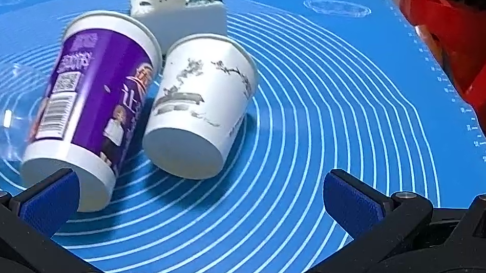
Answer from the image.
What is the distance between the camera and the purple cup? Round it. 8 inches
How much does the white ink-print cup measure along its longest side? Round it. 4 inches
